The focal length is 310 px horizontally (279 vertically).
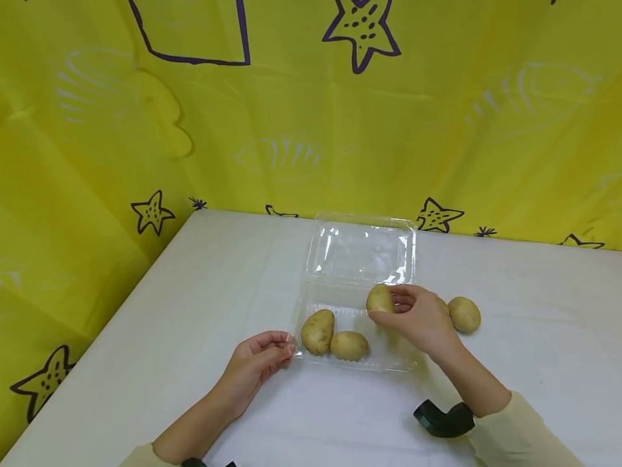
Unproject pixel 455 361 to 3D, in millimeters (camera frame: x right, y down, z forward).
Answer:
(147, 144, 303)

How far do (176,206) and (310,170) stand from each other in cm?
32.1

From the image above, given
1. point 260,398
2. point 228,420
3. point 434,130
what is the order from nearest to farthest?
1. point 228,420
2. point 260,398
3. point 434,130

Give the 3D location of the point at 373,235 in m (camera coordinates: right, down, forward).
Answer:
(0.108, 0.004, 0.521)

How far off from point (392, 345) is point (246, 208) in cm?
42.2

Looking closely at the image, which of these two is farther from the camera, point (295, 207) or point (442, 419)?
point (295, 207)

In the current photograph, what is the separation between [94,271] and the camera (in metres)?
0.50

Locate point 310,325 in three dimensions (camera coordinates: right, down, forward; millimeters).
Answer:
(-1, 147, 441)

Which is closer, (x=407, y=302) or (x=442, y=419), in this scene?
(x=442, y=419)

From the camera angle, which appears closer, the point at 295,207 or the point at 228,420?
the point at 228,420

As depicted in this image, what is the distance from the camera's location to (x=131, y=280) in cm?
57.4

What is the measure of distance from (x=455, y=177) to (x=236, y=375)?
0.46 metres

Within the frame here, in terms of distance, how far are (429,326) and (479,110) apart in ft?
1.08

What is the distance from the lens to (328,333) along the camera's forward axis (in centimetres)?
43.1

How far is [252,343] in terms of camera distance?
40.4 centimetres

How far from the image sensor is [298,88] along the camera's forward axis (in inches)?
17.49

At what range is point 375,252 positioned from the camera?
51.3cm

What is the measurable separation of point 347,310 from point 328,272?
75mm

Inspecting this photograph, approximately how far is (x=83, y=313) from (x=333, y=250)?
15.32 inches

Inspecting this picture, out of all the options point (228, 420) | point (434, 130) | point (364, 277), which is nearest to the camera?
point (228, 420)

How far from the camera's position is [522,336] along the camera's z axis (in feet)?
1.47

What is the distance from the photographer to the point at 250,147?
0.53 m

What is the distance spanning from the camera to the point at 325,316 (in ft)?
1.49
